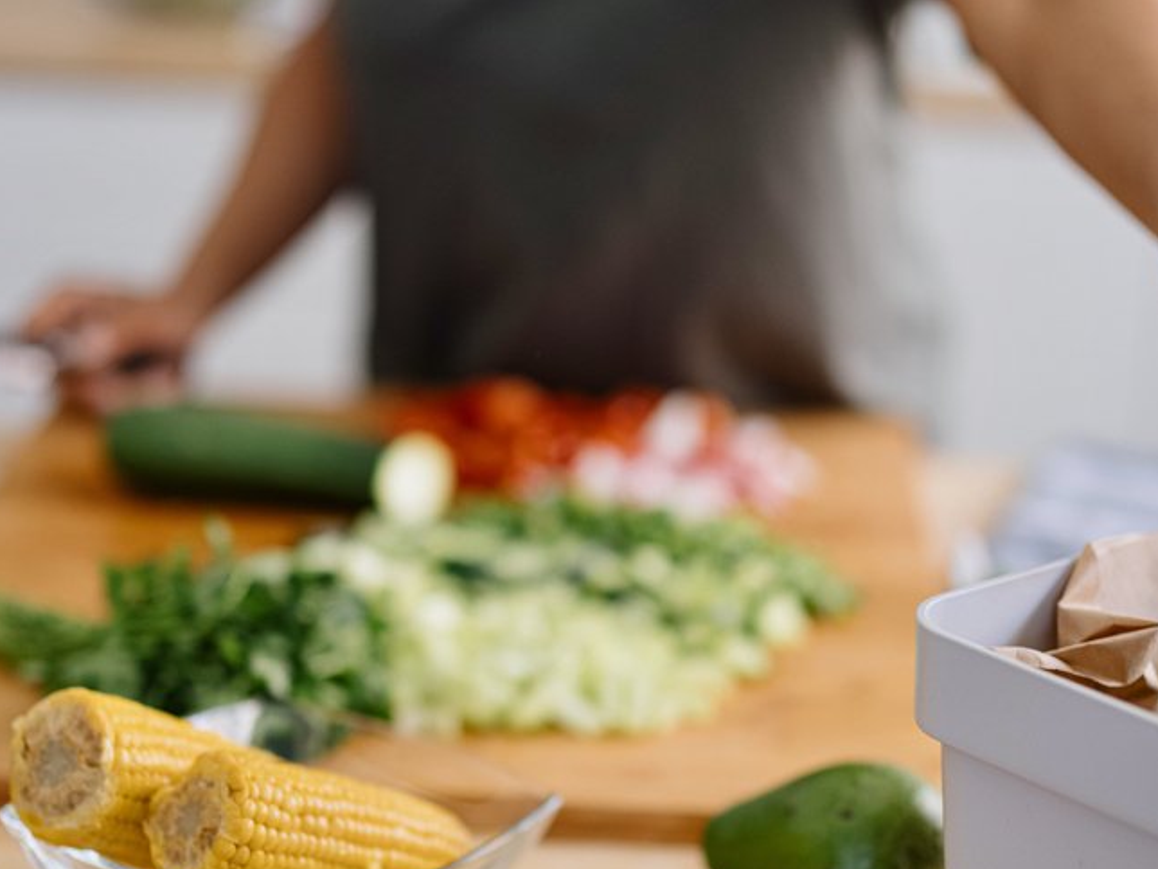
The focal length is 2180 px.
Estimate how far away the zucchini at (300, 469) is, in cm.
158.4
